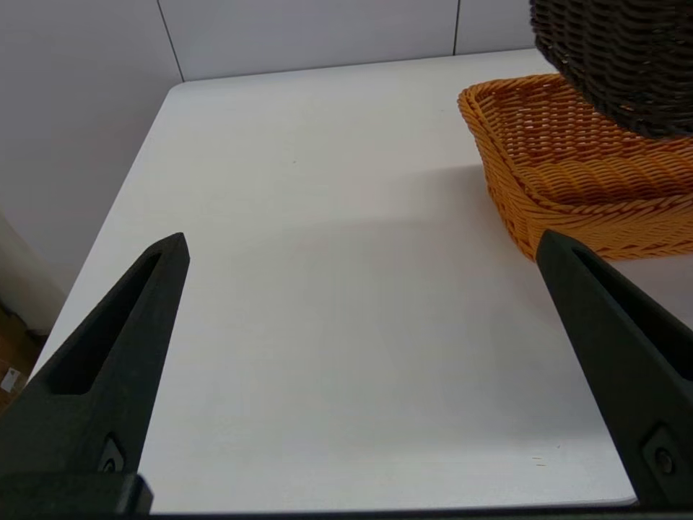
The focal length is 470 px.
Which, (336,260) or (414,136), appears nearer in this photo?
(336,260)

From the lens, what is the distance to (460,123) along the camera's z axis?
55.4 centimetres

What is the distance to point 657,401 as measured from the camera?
0.08 m

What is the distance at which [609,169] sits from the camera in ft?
1.53

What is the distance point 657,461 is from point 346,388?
0.813 feet

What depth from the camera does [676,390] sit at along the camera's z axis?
75 millimetres

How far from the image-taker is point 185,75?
649mm

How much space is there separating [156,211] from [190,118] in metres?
0.19

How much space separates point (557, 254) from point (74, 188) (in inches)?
31.21

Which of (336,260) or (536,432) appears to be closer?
(536,432)

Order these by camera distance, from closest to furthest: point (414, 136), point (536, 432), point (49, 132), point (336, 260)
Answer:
1. point (536, 432)
2. point (336, 260)
3. point (414, 136)
4. point (49, 132)

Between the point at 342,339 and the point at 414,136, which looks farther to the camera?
the point at 414,136

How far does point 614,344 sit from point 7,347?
120.4 cm

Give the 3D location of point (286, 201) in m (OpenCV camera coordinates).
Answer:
(-0.060, -0.058, 0.464)

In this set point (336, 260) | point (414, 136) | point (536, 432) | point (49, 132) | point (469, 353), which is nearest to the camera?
point (536, 432)

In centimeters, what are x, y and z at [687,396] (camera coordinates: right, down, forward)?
(5.3, 2.1, 7.3)

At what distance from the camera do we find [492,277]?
0.38 metres

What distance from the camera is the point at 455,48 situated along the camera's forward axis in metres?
0.66

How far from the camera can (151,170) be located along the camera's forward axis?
0.51m

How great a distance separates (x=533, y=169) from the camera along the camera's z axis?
0.47 meters

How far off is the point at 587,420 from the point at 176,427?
26.4cm

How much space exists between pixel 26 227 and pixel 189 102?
403 mm

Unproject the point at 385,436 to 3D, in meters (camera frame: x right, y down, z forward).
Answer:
(0.025, 0.111, 0.291)
